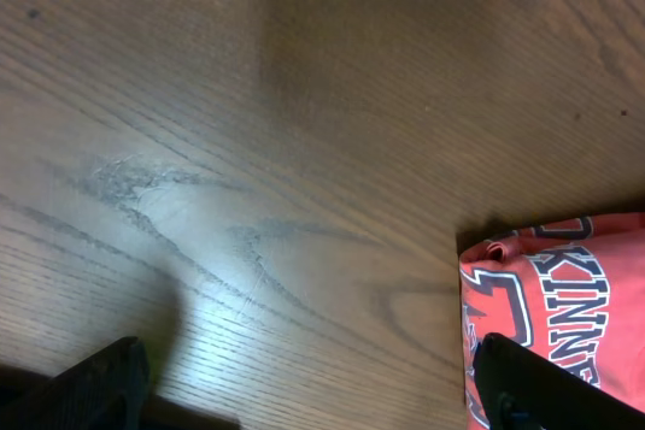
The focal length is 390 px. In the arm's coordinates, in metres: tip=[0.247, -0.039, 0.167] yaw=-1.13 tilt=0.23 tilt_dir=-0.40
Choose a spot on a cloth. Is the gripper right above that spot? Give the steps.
Cloth: pixel (579, 284)
Spot straight below the gripper: (266, 188)
Offset right in the image ≈ 0.203 m
Offset up in the image ≈ -0.059 m
Image right, in the arm's axes = (cos(yaw), sin(yaw)) = (cos(-1.13), sin(-1.13)) = (0.427, -0.904)
Image up, in the arm's axes = (-sin(yaw), cos(yaw)) = (0.904, 0.427)
Move = offset right · image right + offset up · image up = 0.203 · (0.427, -0.904) + (-0.059) · (0.904, 0.427) = (0.033, -0.209) m
New position = tip + move = (0.247, -0.039) + (0.033, -0.209) = (0.280, -0.248) m
Distance to move = √(0.033² + (-0.209)²) = 0.212 m
Lined up (within 0.02 m)? 0.212 ≥ 0.02, so no
